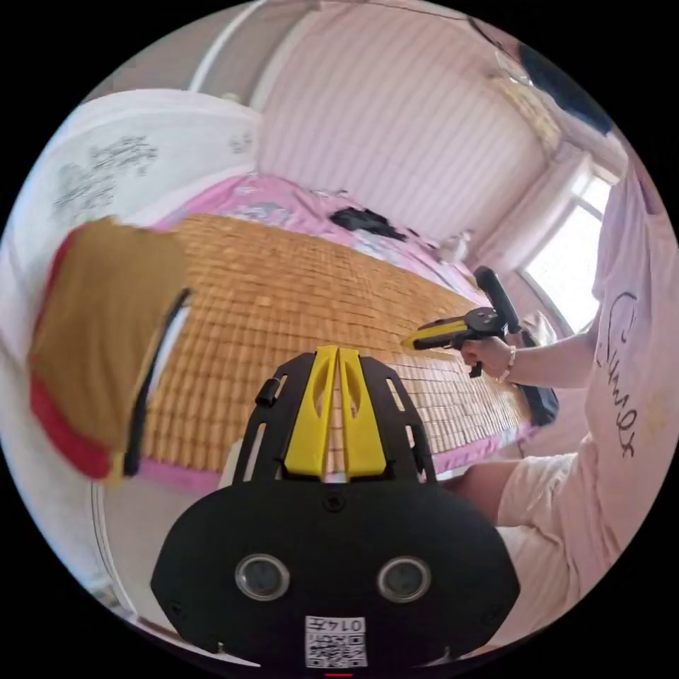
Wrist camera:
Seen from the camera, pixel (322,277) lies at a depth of 684 millimeters.
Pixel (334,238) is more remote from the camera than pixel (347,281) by 201 millimeters.
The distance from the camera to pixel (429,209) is 1729 millimeters.
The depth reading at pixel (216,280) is 492 millimeters.
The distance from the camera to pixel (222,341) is 403 millimeters.
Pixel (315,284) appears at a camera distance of 645 millimeters.
